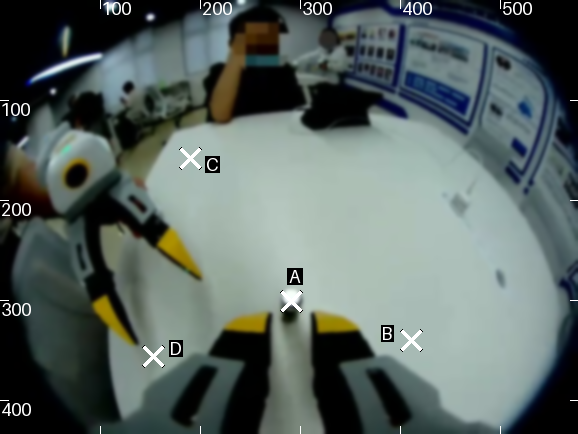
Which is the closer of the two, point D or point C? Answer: point D
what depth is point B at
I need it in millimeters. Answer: 140
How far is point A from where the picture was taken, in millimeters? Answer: 123
